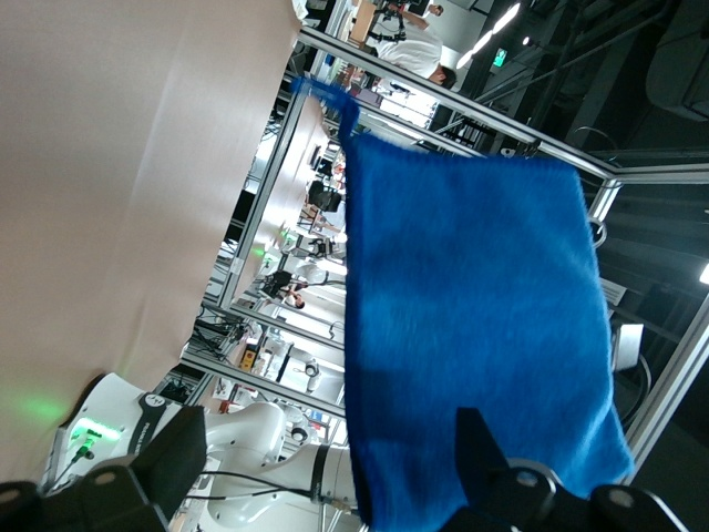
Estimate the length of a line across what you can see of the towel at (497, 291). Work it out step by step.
Physical span ≈ 11.3 cm
Opposite edges: (345, 311), (600, 279)
Apparent span = sqrt((600 - 345)^2 + (311 - 279)^2) = 257 px
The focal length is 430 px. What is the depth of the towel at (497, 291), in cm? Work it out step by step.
Depth = focal length * physical span / apparent span = 430 * 11.3 / 257 = 18.9 cm
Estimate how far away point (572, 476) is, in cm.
16.4
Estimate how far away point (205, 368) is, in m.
1.51
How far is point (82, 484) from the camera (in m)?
0.10
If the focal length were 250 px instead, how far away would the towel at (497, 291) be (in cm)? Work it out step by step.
Depth = focal length * physical span / apparent span = 250 * 11.3 / 257 = 11.0 cm
